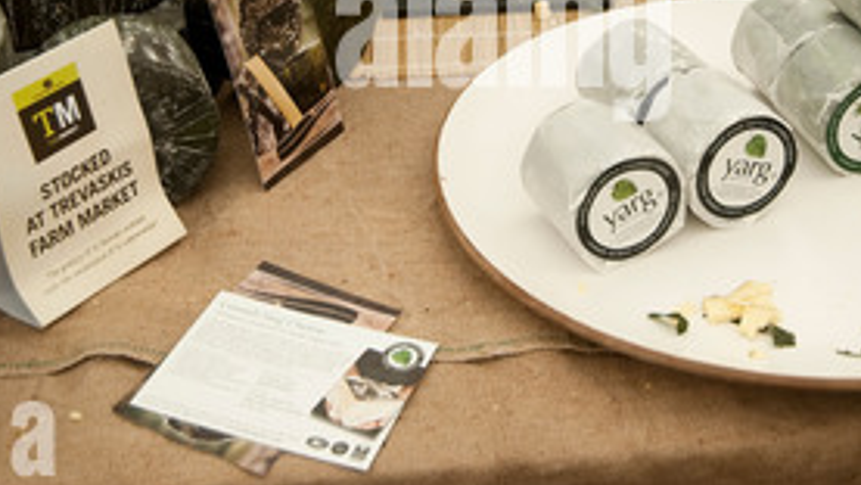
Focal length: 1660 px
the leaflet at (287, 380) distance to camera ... 115.2 centimeters
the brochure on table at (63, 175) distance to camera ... 121.6 centimeters
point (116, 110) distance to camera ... 125.1 centimeters
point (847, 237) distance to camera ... 123.6 centimeters
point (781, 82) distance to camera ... 130.8 centimeters
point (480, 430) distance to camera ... 112.3 centimeters
